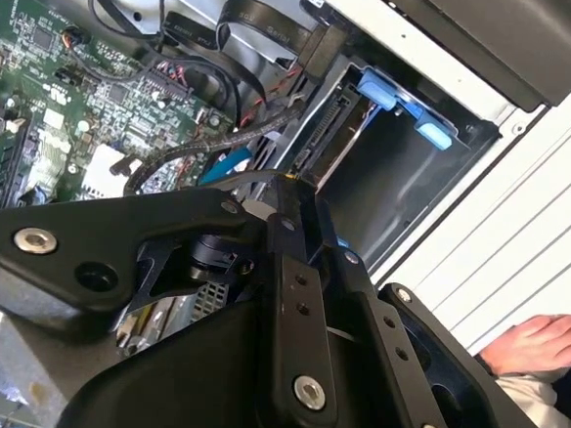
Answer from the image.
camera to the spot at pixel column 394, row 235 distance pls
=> 19.8 centimetres
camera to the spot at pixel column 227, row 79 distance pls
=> 29.4 centimetres
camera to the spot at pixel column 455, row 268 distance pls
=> 39.1 centimetres
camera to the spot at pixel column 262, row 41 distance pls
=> 20.4 centimetres
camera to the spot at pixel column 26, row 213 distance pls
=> 7.3 centimetres
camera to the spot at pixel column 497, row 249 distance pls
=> 38.0 centimetres
